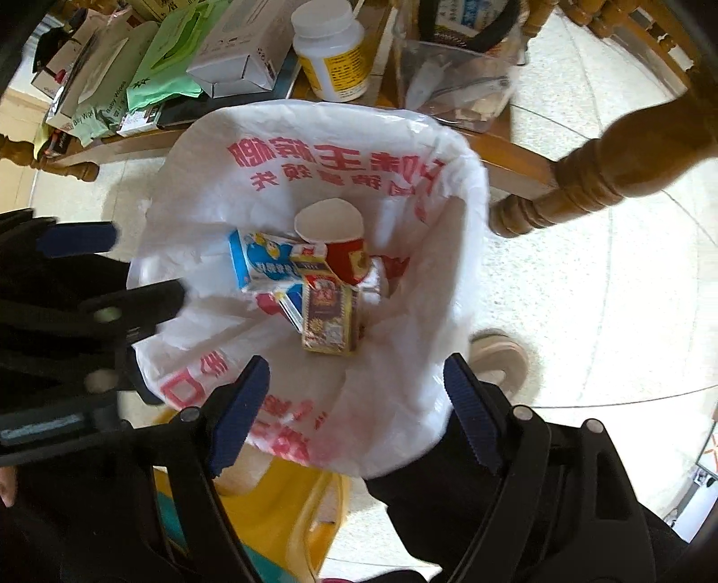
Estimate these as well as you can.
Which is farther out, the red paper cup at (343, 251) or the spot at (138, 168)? The spot at (138, 168)
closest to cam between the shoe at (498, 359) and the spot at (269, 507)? The spot at (269, 507)
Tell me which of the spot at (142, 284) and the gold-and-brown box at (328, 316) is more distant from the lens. The gold-and-brown box at (328, 316)
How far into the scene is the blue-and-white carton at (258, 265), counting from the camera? 26.2 cm
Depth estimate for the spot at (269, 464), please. 24.4 cm
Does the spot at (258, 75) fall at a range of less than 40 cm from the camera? Yes
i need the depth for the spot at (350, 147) 17.2 cm
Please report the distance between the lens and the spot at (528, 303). 35.4 cm
